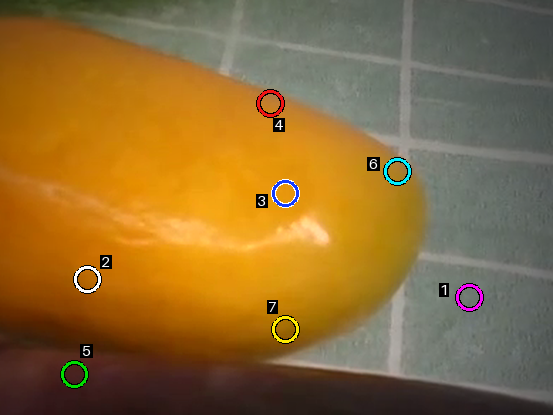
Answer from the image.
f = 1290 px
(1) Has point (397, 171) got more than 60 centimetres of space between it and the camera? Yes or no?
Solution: no
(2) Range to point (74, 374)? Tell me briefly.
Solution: Estimated at 21.5 centimetres.
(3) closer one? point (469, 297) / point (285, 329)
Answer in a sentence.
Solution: Point (285, 329) is nearer.
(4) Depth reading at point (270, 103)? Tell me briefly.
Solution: Somewhere near 25.9 centimetres.
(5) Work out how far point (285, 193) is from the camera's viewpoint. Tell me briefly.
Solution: Maybe 23.9 centimetres.
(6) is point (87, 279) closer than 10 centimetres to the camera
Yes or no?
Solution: no
